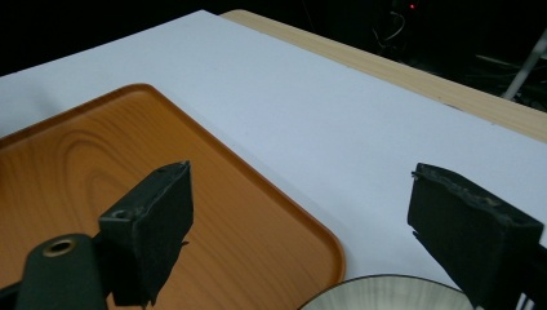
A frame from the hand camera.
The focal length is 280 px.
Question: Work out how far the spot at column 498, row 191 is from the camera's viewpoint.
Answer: About 9.9 in.

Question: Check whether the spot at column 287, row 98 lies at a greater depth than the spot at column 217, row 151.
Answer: Yes.

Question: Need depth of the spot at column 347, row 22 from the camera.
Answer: About 53.7 in.

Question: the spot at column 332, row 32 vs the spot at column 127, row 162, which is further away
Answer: The spot at column 332, row 32.

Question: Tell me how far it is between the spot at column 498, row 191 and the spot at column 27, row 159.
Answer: About 19.3 in.

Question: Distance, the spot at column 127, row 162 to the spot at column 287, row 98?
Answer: About 8.1 in.

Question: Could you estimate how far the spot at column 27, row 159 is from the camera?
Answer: About 12.6 in.

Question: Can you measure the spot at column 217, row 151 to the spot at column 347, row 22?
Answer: About 51.6 in.

